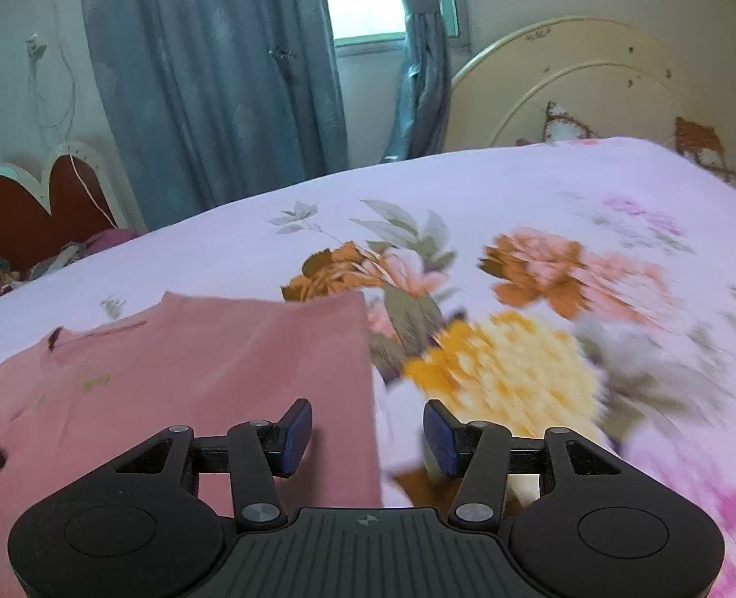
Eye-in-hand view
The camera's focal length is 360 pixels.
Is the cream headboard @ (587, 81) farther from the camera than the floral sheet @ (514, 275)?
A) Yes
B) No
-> A
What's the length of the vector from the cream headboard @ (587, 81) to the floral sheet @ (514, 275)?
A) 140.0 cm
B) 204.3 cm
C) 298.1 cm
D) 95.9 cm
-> A
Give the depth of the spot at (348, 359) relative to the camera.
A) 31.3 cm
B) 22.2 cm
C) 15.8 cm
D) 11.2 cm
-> B
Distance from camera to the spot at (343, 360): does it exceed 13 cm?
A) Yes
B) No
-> A
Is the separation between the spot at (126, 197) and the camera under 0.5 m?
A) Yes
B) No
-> B
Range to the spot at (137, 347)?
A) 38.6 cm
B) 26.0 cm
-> B
